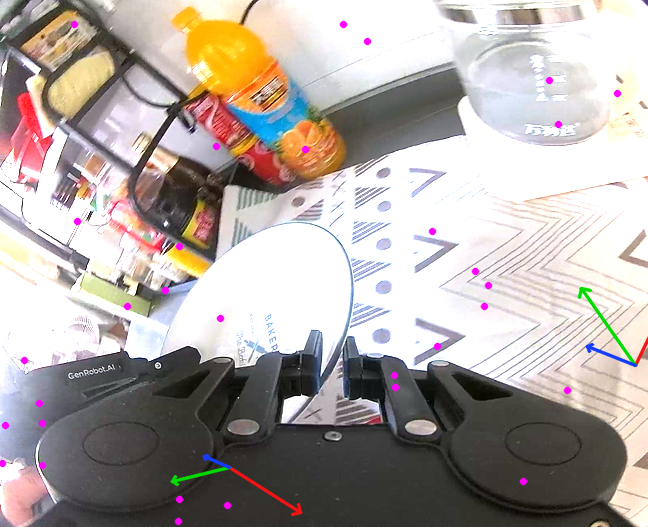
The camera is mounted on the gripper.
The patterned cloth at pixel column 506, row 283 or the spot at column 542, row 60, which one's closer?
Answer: spot at column 542, row 60
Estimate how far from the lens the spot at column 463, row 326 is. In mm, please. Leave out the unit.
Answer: 218
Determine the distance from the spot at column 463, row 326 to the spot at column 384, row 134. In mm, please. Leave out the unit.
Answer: 258
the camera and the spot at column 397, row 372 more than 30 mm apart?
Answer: Yep.
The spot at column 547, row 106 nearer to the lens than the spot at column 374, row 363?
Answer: Nope.
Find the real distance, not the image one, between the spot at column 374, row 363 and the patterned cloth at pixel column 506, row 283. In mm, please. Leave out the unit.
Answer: 170
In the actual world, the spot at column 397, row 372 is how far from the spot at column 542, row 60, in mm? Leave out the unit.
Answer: 200
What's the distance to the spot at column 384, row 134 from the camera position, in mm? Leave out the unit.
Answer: 355
